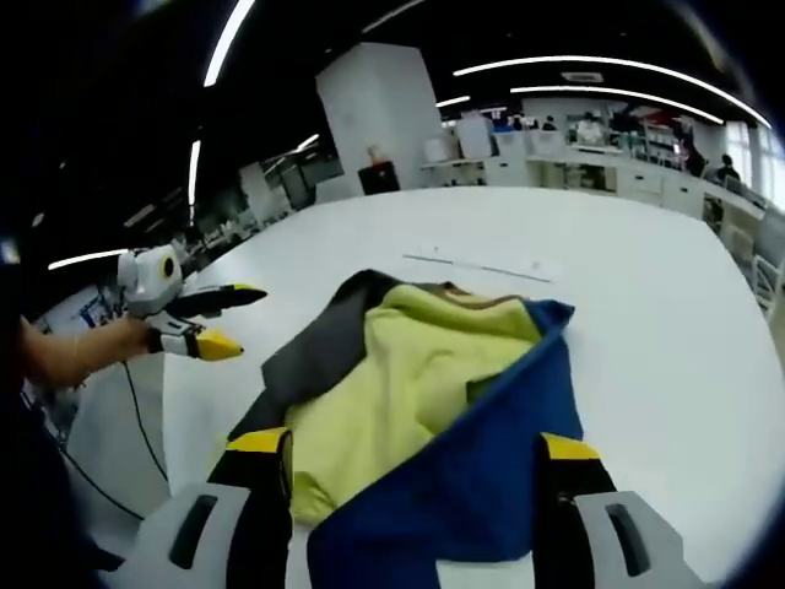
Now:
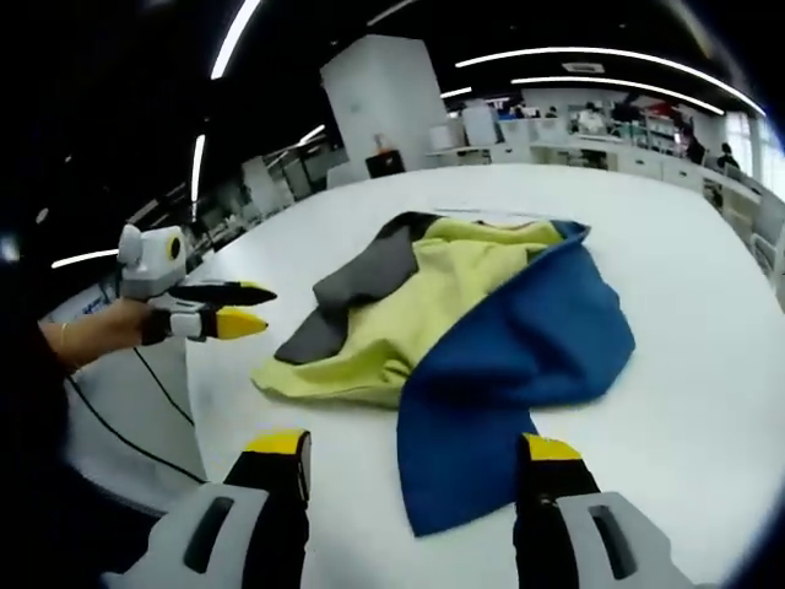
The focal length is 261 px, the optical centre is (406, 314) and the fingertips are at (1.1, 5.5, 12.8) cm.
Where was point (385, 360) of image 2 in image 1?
[309, 486]
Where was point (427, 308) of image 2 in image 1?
[361, 424]
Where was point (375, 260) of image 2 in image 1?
[327, 332]
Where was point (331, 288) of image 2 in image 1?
[279, 368]
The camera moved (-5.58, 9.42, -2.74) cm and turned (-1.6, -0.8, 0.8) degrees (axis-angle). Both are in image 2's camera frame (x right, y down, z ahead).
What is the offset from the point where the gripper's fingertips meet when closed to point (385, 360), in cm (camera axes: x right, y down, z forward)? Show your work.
Same point in image 1: (309, 486)
Lens distortion: too large to triangulate
Depth by eye ~ 19.6 cm
Right of the camera = (x - centre x) * depth / focal length = (385 - 406) * 19.6 / 261 = -1.6 cm
Down from the camera = (y - centre y) * depth / focal length = (360 - 314) * 19.6 / 261 = 3.5 cm
Offset = (right, down, depth) - fingertips = (-1.6, 3.5, 19.6) - (1.1, 5.5, 12.8) = (-2.7, -2.0, 6.8) cm
Is that point where the fingertips would close? no
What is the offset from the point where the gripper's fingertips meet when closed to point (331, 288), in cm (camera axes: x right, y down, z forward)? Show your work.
Same point in image 1: (279, 368)
Lens distortion: too large to triangulate
Depth by eye ~ 30.4 cm
Right of the camera ~ -8.9 cm
Down from the camera ~ -3.0 cm
Offset = (right, down, depth) - fingertips = (-8.9, -3.0, 30.4) - (1.1, 5.5, 12.8) = (-10.0, -8.5, 17.6) cm
Is that point where the fingertips would close? no
